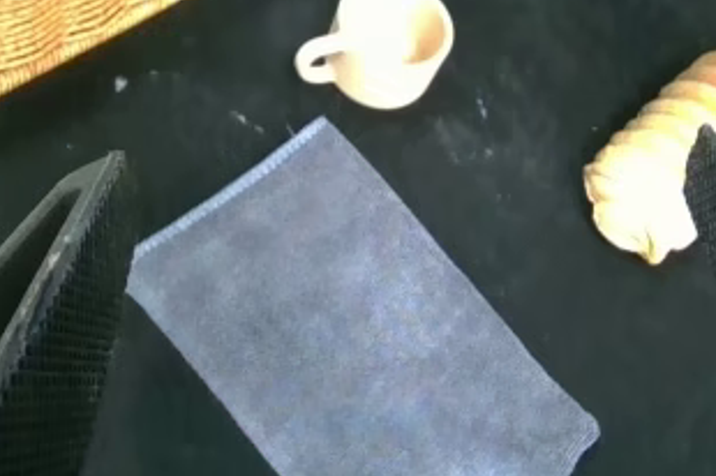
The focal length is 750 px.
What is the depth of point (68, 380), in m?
0.091
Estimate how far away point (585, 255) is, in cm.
35.5
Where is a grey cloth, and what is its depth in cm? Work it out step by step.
Position in the image: (393, 400)
Edge pixels: (261, 450), (471, 284)
Size in pixels = √((471 - 261)² + (450 - 284)²) = 268 px
Actual size ≈ 11.2 cm
Depth = focal length · actual size / size in pixels = 750 · 11.2 / 268 = 31.3 cm
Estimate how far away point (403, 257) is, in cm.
32.1
